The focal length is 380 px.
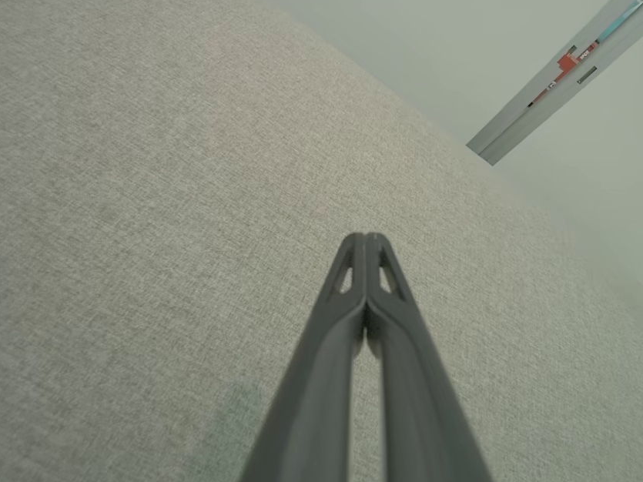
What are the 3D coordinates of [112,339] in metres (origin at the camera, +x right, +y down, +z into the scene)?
(-0.080, 0.037, 0.150)

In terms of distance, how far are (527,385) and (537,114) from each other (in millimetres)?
599

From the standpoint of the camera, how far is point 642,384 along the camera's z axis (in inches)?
11.73

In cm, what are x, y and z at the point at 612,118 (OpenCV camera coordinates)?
(52.4, -22.1, 61.2)

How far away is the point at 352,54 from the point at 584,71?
16.16 inches

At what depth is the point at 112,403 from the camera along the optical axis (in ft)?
0.462

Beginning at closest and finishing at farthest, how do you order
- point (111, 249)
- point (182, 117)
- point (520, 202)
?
point (111, 249), point (182, 117), point (520, 202)

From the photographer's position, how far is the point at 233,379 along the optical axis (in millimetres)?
161

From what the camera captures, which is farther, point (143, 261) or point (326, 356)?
point (143, 261)

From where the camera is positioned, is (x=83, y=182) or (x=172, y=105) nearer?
(x=83, y=182)

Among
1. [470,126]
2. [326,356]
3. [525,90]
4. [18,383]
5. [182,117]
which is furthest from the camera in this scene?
[470,126]

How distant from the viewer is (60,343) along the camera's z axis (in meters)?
0.142

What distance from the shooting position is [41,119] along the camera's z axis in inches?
7.19

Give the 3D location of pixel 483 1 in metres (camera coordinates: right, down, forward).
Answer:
(0.265, -0.391, 0.566)

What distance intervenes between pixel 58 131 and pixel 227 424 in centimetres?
15.6

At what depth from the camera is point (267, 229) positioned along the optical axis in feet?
0.674

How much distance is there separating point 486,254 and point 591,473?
0.513 feet

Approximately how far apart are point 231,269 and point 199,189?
48mm

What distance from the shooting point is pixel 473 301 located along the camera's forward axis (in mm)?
251

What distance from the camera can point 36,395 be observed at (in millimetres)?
133

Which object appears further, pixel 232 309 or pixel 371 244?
pixel 232 309

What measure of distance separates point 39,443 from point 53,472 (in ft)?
0.034

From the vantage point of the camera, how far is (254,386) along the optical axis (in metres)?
0.163
